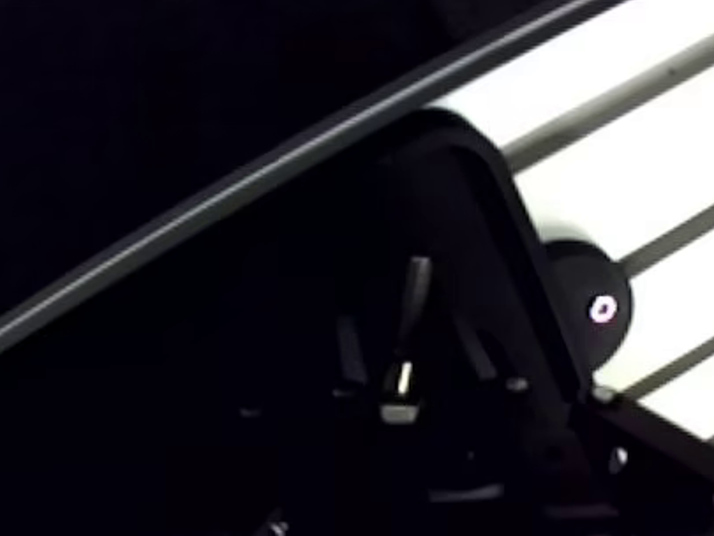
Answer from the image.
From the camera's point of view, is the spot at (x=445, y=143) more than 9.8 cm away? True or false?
true
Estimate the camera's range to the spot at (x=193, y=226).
~17.1 cm
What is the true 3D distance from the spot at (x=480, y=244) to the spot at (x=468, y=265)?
~0.7 cm
